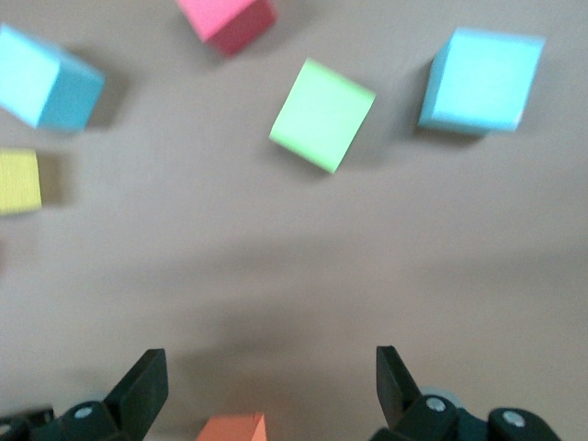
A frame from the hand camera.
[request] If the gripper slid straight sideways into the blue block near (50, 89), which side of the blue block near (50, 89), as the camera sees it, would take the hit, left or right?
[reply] Right.
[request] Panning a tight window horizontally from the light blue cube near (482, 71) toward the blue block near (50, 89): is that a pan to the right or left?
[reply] Left.
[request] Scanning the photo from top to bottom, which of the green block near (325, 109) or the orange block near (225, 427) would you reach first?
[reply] The green block.
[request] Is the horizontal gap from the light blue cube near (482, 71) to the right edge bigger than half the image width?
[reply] No.
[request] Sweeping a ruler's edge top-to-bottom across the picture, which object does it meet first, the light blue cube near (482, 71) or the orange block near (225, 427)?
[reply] The light blue cube.
